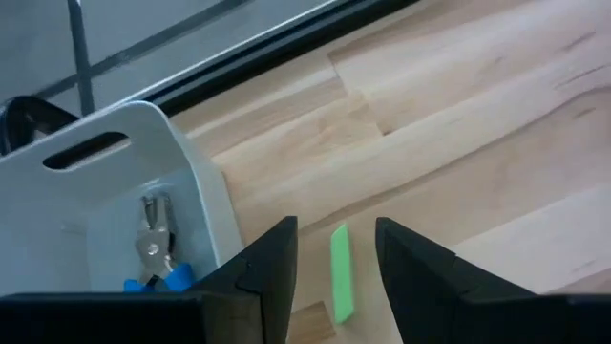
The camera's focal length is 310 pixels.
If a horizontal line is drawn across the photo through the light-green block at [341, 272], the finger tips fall above it.
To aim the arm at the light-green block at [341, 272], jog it 0.010 m right and 0.068 m down.
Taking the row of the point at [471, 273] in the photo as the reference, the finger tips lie above it.
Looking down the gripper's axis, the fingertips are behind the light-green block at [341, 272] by 0.065 m.
